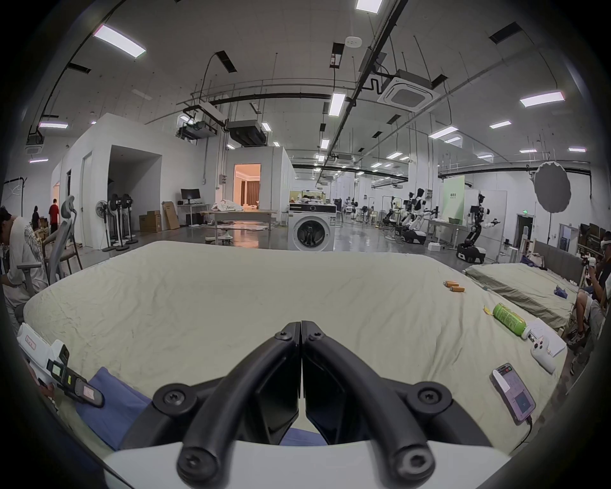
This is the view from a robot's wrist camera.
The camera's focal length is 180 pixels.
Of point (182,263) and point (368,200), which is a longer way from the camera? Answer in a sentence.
Of point (182,263) and point (368,200), the one farther from the camera is point (368,200).
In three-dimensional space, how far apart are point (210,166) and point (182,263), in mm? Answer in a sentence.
The straight-line distance between point (210,166) and point (182,263) is 6618mm.
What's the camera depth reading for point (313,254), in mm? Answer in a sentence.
From the lens, point (313,254) is about 1011mm away.
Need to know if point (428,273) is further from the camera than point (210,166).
No.
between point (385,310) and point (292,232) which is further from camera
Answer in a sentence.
Depth comparison of point (385,310) and point (292,232): the farther is point (292,232).
